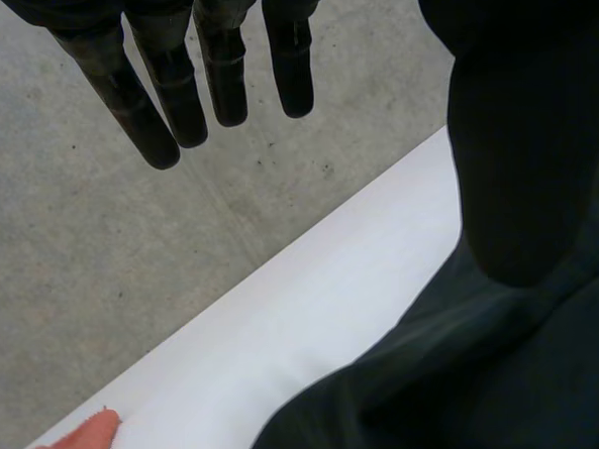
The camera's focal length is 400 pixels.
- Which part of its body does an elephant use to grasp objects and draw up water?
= Its trunk
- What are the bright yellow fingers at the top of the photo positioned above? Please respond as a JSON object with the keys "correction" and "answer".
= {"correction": "The fingers at the top are black, not bright yellow.", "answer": "They are positioned above the floor."}
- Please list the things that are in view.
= The photo shows the fingers of a robotic hand, a white surface, dark fabric-like material, a small fuzzy orange-red item and a floor.
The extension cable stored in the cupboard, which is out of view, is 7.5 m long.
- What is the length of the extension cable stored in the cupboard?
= The extension cable stored in the cupboard is 7.5 m long.
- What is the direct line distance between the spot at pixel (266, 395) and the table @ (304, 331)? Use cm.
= 8.3
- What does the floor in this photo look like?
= Grey, speckled, concrete-like floor
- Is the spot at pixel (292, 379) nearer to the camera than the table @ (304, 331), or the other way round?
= spot at pixel (292, 379)
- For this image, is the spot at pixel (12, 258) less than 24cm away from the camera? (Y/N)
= N
